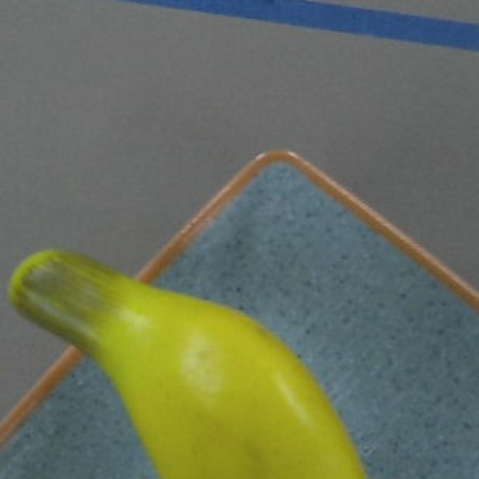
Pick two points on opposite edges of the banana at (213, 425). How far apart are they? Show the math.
Physical size ≈ 3.5 cm
Edge pixels: (153, 463), (306, 369)
Size in pixels = √((306 − 153)² + (463 − 369)²) = 180 px
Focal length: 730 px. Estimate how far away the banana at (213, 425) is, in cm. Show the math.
Depth = focal length × physical size / size in pixels = 730 × 3.5 / 180 = 14.2 cm
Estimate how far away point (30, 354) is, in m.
0.25
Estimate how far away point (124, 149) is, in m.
0.26
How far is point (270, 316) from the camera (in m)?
0.20
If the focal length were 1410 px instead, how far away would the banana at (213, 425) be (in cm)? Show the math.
Depth = focal length × physical size / size in pixels = 1410 × 3.5 / 180 = 27.4 cm
